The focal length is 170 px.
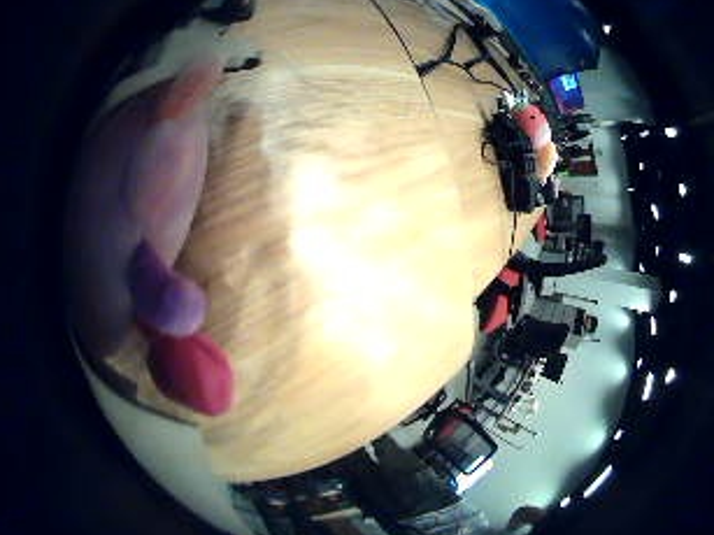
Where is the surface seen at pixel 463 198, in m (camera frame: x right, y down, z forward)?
(0.145, -0.091, 0.197)

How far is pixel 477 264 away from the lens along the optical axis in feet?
0.783

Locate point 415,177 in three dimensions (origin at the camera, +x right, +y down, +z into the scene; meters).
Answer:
(0.039, -0.061, 0.106)

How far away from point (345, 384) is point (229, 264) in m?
0.111

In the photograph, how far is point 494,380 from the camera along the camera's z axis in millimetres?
1829

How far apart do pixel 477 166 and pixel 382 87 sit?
21.1 centimetres

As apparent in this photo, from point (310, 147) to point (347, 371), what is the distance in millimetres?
142

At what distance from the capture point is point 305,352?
101 millimetres

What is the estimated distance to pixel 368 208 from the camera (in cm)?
9.8

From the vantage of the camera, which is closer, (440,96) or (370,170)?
(370,170)

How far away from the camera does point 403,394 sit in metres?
0.152

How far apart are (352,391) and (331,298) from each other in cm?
8.4

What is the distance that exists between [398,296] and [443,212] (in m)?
0.074

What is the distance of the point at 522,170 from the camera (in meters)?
0.190

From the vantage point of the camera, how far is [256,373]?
3.57 inches

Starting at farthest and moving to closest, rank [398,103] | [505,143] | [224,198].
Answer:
[505,143] > [398,103] > [224,198]

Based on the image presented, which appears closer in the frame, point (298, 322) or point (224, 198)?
point (224, 198)

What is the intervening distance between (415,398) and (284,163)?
23.9cm

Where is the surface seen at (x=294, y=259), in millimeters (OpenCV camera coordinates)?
(-32, -4, 88)

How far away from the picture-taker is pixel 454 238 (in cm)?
13.4

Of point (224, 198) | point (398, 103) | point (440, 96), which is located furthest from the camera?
point (440, 96)

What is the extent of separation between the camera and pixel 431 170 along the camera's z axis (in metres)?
0.110

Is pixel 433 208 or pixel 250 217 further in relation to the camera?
pixel 433 208
